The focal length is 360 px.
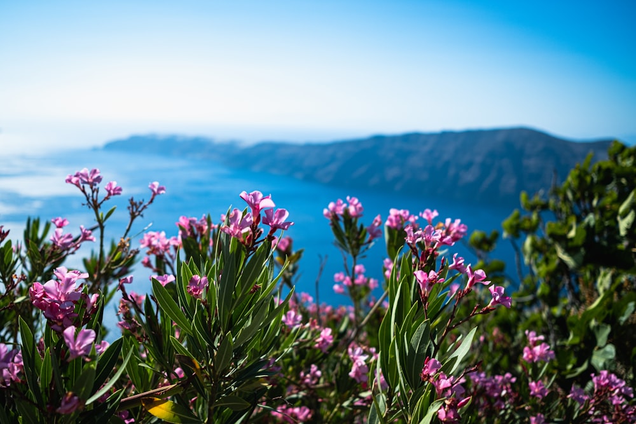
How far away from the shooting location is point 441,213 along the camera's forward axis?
11.3m

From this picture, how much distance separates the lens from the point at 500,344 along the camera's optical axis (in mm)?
2578

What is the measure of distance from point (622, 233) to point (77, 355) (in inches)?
103

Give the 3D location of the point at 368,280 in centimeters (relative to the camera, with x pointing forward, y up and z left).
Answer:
(243, -46, -34)

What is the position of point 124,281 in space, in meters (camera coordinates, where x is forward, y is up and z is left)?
(0.80, -0.15, 0.42)

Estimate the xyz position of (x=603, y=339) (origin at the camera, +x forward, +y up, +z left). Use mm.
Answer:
(1621, -569, -1269)

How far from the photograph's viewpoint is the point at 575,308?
102 inches

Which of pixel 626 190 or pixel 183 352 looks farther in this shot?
pixel 626 190

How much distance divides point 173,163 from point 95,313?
6.09 m

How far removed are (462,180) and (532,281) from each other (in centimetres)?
1167

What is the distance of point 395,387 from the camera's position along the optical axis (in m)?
0.80

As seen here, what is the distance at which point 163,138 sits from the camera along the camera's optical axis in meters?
9.76

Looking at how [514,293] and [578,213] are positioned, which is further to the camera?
[514,293]

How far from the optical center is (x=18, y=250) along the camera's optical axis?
41.7 inches

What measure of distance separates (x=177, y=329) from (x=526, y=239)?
10.7 feet

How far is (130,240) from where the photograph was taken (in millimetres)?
1212

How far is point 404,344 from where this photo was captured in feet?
2.29

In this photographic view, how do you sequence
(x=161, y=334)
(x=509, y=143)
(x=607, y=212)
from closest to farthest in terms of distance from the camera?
(x=161, y=334) → (x=607, y=212) → (x=509, y=143)

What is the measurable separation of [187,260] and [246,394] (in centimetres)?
52

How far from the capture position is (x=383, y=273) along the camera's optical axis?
145 cm

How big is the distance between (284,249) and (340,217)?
1.34 feet

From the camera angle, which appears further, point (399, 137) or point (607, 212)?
point (399, 137)

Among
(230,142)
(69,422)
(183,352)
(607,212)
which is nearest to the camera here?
(69,422)
